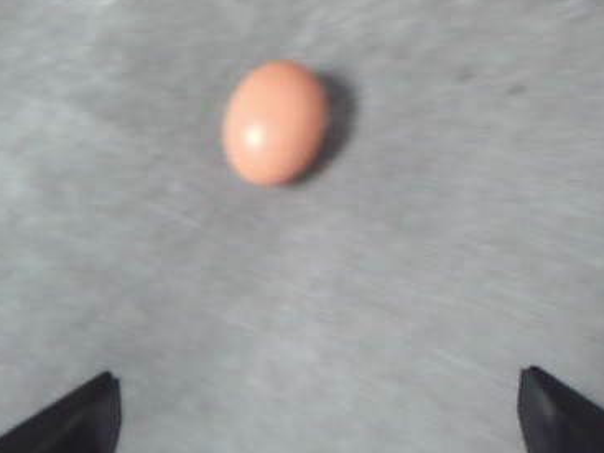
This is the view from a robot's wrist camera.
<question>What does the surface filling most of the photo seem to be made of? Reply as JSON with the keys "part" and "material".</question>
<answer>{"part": "surface", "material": "possibly concrete or stone, but too blurry to be sure"}</answer>
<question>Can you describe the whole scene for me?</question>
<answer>A smooth, orange-brown egg-shaped object rests on a mottled grey surface, with a dark shadow on its right side. Two dark, blurry tips, likely the gripper's fingers, poke in at the bottom left and bottom right corners. The rest of the surface is mostly bare, apart from a couple of small dark marks near the top right.</answer>
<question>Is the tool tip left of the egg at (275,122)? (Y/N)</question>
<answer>N</answer>
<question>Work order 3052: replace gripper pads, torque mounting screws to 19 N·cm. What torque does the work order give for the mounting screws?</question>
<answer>The work order gives a torque of 19 N·cm for the mounting screws.</answer>
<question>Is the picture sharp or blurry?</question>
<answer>The picture is blurry, with soft edges throughout.</answer>
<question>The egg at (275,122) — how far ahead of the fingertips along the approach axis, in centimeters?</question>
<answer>21</answer>
